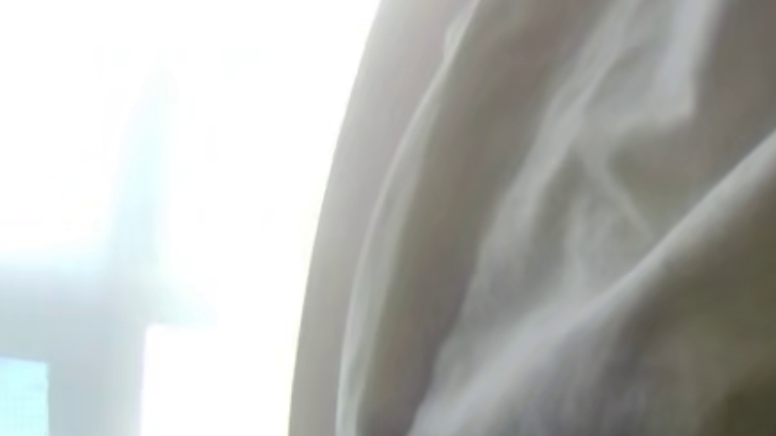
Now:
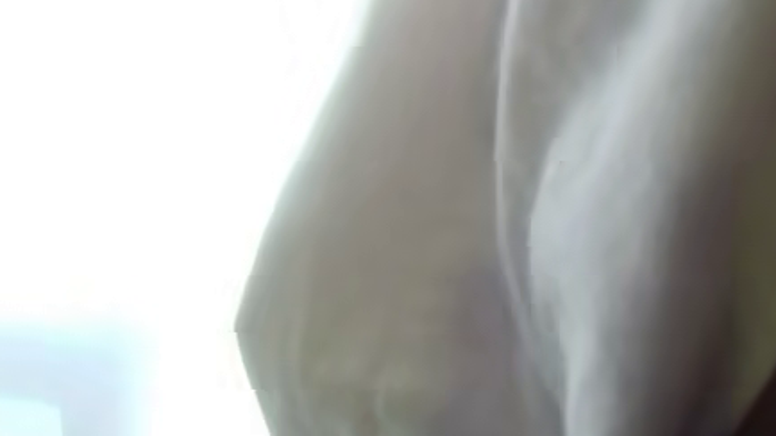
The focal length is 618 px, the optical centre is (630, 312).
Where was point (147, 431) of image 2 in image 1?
[146, 398]
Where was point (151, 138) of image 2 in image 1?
[168, 103]
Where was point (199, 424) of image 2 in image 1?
[200, 392]
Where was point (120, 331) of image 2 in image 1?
[125, 296]
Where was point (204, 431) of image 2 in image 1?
[205, 400]
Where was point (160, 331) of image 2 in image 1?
[165, 297]
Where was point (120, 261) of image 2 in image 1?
[129, 225]
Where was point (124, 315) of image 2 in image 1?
[130, 280]
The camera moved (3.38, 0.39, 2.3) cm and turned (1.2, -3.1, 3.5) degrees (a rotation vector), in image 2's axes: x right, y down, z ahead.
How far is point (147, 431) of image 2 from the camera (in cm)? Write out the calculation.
Same point in image 1: (146, 398)
Lens distortion: too large to triangulate
Estimated depth ≈ 45.0 cm
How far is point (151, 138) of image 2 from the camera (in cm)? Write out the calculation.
Same point in image 1: (168, 103)
Lens distortion: too large to triangulate
Estimated depth ≈ 42.6 cm
